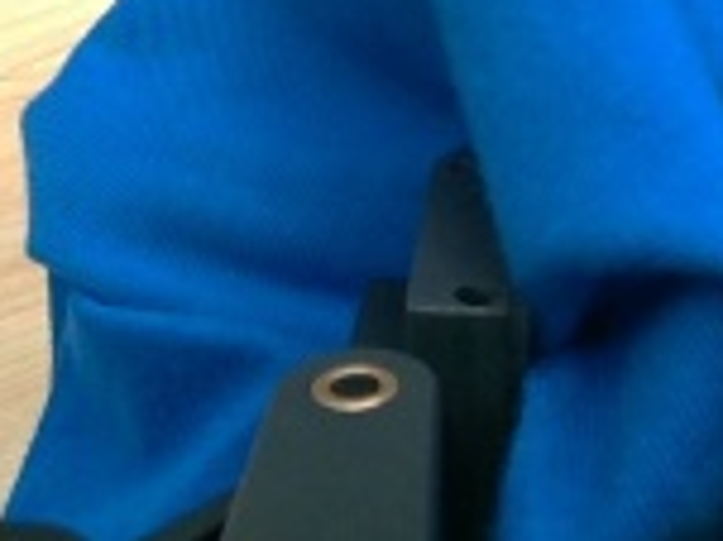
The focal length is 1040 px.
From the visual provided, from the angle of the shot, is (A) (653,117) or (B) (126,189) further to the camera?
(B) (126,189)

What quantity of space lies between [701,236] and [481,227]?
0.023m

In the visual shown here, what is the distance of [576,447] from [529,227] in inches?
0.68

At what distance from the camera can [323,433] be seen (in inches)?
2.76

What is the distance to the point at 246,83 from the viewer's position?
113 millimetres

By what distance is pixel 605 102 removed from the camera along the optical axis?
8.0cm

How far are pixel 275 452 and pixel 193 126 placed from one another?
0.055m

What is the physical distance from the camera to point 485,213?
9.4 centimetres

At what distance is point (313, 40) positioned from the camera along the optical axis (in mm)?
109

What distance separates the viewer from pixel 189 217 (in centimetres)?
11.3

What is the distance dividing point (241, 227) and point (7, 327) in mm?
170

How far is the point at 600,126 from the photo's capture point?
0.080 m

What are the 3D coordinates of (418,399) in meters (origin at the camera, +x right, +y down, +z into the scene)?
(0.004, 0.009, 0.074)

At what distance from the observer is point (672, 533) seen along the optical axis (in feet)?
0.241

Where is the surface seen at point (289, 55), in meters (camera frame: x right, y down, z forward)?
(-0.007, -0.023, 0.111)

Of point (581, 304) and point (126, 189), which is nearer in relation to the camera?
point (581, 304)

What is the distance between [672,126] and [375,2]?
0.035 m

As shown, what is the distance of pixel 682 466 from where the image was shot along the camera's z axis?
2.89 inches

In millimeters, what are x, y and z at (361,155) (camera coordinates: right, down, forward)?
(0, -12, 110)
